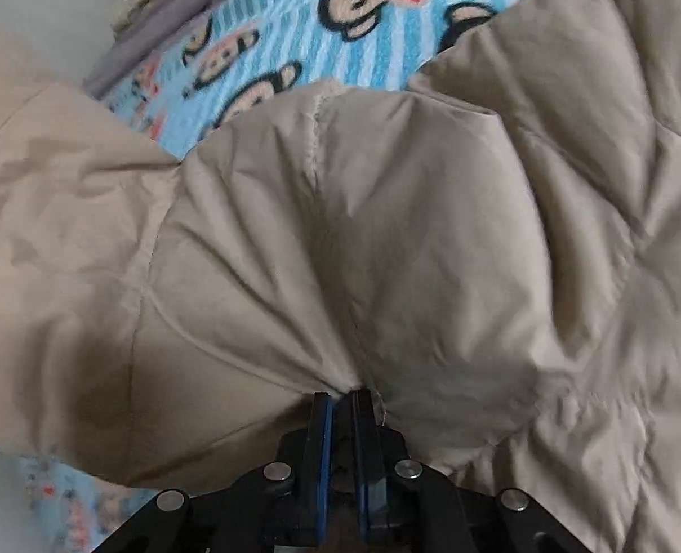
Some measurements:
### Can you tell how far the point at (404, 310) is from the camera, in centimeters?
From where the picture was taken, the point at (404, 310) is about 10.0 centimetres away.

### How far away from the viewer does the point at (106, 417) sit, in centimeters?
In camera coordinates, the point at (106, 417) has a depth of 12.2 centimetres.

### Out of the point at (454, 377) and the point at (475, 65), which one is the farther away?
Between the point at (454, 377) and the point at (475, 65), the one lying at greater depth is the point at (475, 65).

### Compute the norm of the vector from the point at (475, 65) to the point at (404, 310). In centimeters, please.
The distance of the point at (475, 65) from the point at (404, 310) is about 10.6 centimetres.

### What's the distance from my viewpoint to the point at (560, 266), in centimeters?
Looking through the camera, the point at (560, 266) is about 9.5 centimetres away.

